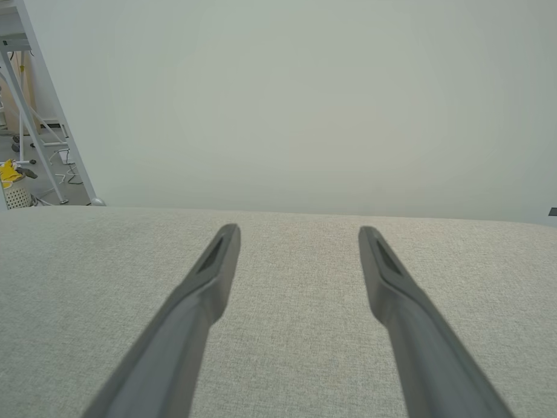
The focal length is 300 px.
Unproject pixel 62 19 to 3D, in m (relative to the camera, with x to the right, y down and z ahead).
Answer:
(-0.468, -0.410, 0.633)

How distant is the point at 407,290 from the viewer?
77 millimetres

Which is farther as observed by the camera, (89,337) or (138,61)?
(138,61)

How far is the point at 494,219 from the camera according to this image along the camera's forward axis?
62.5 centimetres

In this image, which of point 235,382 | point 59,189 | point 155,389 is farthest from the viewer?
point 59,189

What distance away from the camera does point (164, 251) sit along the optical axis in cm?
40.0

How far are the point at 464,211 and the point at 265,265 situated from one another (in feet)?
1.669

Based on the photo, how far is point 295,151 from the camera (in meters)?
0.660

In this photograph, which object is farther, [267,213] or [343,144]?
[343,144]

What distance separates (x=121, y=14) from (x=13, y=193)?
47.23 inches

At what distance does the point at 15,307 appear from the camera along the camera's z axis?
0.327 metres

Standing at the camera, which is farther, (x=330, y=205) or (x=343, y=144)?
(x=330, y=205)

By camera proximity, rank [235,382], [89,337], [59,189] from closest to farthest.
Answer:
[235,382] → [89,337] → [59,189]

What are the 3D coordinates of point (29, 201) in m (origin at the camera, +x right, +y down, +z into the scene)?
(-1.210, -0.035, 1.456)

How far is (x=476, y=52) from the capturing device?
48.7cm

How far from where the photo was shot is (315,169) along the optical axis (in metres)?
0.670

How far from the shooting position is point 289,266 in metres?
0.357

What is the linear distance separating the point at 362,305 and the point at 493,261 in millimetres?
188

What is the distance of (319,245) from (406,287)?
1.047 feet

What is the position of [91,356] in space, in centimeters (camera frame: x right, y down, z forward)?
(-16.8, 13.3, 26.9)

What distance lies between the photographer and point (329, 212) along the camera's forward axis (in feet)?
2.342

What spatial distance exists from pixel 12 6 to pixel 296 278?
1035mm

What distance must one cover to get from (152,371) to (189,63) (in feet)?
2.194
